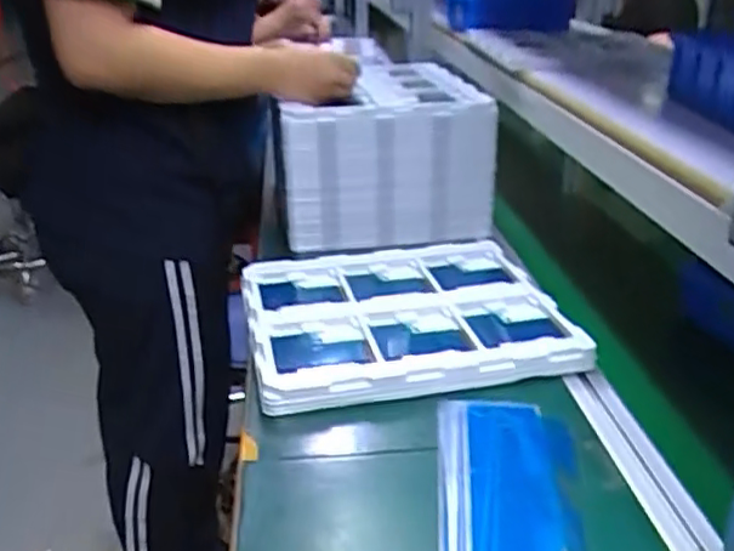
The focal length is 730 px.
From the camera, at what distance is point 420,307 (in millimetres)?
772

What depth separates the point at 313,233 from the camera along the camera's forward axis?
971 millimetres

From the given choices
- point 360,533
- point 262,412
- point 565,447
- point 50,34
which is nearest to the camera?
point 360,533

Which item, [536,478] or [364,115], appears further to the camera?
[364,115]

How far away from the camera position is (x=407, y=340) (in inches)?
28.99

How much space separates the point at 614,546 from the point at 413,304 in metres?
0.34

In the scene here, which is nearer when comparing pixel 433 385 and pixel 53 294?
pixel 433 385

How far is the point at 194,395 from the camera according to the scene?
1.10 metres

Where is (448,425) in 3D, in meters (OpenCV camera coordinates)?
(0.070, 0.129, 0.627)

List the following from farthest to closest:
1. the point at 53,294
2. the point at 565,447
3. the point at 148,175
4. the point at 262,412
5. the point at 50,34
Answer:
the point at 53,294, the point at 148,175, the point at 50,34, the point at 262,412, the point at 565,447

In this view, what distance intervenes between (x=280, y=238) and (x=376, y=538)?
0.72 meters

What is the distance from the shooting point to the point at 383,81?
1.09m

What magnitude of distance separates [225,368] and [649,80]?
2.832ft

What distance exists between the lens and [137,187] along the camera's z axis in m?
0.96

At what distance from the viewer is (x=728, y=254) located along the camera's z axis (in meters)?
0.75

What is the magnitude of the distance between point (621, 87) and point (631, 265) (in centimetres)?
26.1

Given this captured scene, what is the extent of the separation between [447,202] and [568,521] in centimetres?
47.7

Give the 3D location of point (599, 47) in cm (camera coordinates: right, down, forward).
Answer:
(31.1, -30.3, 96.7)

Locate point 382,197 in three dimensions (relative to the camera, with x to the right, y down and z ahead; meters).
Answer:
(0.021, -0.102, 0.952)

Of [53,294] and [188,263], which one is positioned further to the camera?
[53,294]

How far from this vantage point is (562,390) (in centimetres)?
67.8

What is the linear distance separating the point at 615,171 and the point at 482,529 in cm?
60.2

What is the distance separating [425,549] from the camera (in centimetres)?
48.6
